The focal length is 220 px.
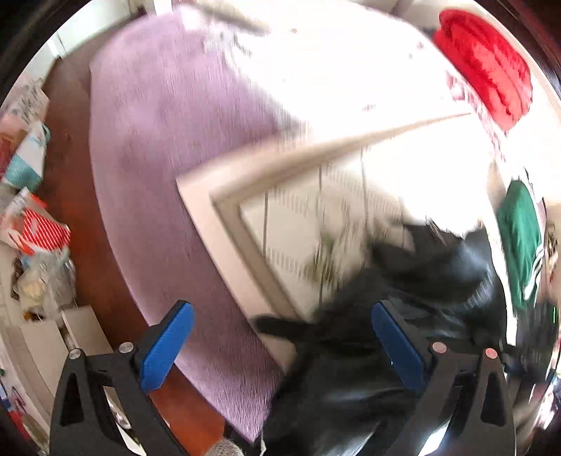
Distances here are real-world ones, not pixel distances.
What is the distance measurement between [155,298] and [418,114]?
21.91 inches

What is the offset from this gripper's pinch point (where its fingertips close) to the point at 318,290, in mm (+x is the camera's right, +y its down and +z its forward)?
(41, 24, 95)

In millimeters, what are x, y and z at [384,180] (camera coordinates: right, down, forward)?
(147, -81, 272)

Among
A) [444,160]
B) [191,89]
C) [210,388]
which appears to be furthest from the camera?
[444,160]

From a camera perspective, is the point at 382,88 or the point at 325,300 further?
the point at 382,88

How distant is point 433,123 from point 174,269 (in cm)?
56.0

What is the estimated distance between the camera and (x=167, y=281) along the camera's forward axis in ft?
0.657

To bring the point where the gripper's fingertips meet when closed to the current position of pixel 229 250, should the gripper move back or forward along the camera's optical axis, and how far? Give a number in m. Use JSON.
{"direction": "forward", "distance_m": 0.083}

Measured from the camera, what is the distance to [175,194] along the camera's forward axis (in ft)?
0.709

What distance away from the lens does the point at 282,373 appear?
0.207m

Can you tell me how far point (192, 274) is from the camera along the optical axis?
0.206 meters

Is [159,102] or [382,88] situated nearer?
[159,102]

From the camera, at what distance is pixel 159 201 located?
0.695 ft

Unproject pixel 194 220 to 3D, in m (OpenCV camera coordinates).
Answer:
(-0.091, -0.017, 0.211)

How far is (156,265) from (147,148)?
14.6 cm

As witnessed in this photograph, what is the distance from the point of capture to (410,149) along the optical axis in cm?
30.1

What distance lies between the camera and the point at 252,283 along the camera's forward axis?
0.213 metres

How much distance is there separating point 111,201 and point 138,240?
0.067 metres

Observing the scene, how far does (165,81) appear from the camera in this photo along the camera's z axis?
0.753 feet

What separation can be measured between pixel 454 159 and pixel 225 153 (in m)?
0.470

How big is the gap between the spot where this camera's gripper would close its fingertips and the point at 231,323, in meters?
0.107

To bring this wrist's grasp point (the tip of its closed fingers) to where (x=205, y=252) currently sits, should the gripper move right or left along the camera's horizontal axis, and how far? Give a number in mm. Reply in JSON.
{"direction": "left", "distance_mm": 78}

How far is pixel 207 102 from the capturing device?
23.7 cm

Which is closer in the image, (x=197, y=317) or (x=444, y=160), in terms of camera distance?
(x=197, y=317)

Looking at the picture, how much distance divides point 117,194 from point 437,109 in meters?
0.688

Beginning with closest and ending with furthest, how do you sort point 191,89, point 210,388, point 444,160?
point 210,388 < point 191,89 < point 444,160

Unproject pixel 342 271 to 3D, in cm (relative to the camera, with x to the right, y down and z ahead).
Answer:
(6.9, 3.9, 23.4)
